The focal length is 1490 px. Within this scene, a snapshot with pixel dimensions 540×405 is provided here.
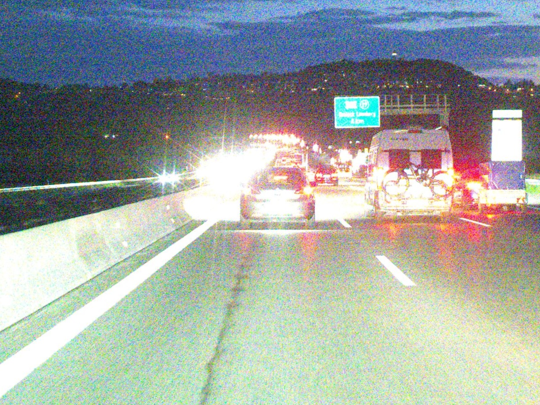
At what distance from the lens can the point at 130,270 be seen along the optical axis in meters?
21.0

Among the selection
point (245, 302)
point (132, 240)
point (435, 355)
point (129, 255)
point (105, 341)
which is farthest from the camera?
point (132, 240)

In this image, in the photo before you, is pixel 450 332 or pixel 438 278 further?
pixel 438 278

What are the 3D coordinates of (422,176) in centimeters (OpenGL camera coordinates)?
(383, 64, -3721)

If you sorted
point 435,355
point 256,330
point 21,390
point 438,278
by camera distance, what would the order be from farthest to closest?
point 438,278 → point 256,330 → point 435,355 → point 21,390

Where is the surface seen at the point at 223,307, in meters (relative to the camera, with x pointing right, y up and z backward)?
(-0.49, -1.10, -15.69)

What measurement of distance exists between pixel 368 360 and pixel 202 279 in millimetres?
8017

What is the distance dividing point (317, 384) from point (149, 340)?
2.82 meters

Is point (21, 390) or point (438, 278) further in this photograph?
point (438, 278)

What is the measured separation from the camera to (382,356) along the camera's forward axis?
463 inches

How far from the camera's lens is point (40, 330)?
13.6 m

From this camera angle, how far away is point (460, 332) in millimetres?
13368

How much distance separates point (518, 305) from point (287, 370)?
547 cm

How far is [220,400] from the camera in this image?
376 inches

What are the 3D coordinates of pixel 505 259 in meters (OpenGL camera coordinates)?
(3.72, -0.89, -23.43)

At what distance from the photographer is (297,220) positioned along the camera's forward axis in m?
33.9

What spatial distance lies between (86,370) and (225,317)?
3.89 meters

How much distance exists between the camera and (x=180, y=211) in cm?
3509

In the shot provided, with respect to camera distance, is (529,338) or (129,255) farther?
(129,255)

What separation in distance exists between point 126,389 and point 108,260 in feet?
35.6

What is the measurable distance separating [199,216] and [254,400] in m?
29.3

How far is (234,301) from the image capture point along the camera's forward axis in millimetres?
16482

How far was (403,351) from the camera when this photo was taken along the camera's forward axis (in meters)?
12.1
